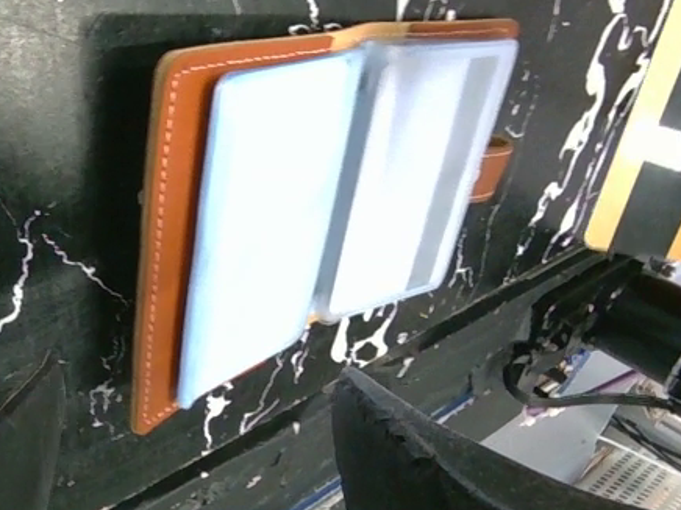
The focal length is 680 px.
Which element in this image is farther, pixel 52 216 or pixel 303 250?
pixel 303 250

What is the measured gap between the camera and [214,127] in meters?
0.15

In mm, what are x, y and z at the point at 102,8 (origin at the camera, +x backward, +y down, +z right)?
(-135, -51, -49)

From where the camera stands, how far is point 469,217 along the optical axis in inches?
12.10

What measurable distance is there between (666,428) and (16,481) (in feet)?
2.74

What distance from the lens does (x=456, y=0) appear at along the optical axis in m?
0.23

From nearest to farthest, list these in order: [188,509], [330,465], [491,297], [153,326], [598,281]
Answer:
[153,326], [188,509], [330,465], [491,297], [598,281]

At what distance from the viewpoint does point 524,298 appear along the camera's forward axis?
0.41 m

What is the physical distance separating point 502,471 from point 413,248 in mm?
163

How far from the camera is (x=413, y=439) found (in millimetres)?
98

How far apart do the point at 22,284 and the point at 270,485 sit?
0.598 ft

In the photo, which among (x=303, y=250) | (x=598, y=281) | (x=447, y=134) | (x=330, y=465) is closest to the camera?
(x=303, y=250)

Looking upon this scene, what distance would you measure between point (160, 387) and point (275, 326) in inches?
1.79

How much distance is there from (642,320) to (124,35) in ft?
1.38

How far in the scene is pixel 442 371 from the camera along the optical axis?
377mm

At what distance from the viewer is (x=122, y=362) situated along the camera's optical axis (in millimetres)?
186

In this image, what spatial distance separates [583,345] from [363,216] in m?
0.33

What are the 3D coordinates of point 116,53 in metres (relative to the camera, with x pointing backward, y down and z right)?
(-0.141, -0.044, -0.048)

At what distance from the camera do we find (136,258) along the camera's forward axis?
17.2 cm

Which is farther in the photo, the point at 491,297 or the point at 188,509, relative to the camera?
the point at 491,297

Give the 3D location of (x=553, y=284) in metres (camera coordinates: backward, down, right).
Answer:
(-0.440, 0.019, 0.125)

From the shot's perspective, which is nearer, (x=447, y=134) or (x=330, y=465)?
(x=447, y=134)

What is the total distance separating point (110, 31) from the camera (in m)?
0.14
